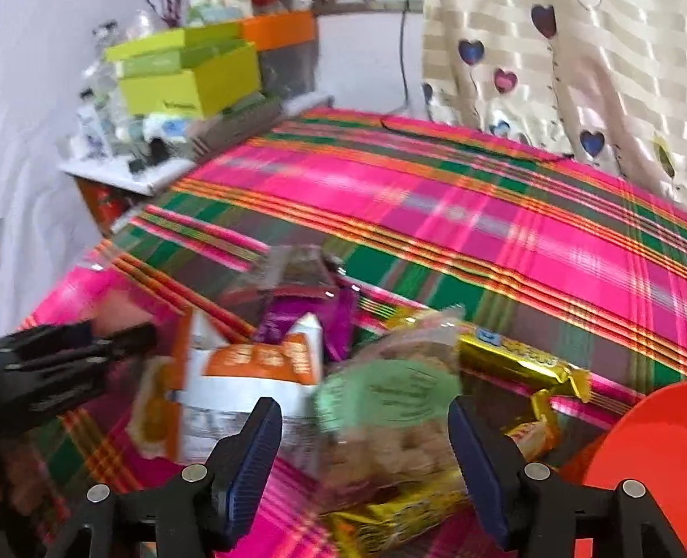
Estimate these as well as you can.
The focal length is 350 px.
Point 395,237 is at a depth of 29.9 centimeters.
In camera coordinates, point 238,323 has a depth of 24.2 centimeters.
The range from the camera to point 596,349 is 19.7 centimeters.
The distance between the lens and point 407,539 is 12.2 centimeters.
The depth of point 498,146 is 44.9 centimeters.
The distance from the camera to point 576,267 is 25.9 centimeters.
